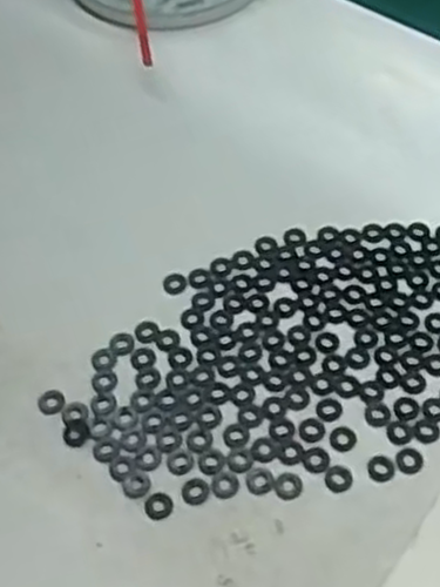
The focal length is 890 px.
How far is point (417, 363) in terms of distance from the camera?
1.212 ft

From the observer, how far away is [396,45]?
0.473m

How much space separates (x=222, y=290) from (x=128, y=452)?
8.5cm

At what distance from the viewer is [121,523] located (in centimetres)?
34.0

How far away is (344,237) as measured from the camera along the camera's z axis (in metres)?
0.409

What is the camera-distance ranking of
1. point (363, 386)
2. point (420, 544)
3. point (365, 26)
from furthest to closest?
point (365, 26)
point (363, 386)
point (420, 544)

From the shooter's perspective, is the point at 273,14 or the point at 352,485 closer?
the point at 352,485

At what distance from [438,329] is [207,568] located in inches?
5.47

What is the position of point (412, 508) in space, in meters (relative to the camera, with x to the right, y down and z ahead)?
(0.073, 0.081, 0.336)

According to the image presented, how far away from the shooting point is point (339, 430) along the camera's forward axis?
1.166 feet

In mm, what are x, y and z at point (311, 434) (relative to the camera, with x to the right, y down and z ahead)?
(37, 56, 356)

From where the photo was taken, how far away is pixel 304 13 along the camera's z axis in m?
0.491

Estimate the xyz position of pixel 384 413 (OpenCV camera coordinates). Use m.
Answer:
(0.067, 0.049, 0.359)

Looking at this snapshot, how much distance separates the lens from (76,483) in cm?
35.1

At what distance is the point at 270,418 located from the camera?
0.360 metres

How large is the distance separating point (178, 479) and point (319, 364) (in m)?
0.076

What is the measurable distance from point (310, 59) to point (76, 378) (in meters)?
0.219

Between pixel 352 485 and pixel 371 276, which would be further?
pixel 371 276

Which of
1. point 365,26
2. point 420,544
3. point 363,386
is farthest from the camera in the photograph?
point 365,26

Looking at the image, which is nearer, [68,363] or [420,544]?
[420,544]

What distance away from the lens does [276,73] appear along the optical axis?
47.3 cm

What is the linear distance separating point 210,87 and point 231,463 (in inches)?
8.60

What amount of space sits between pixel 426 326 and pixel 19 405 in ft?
0.570
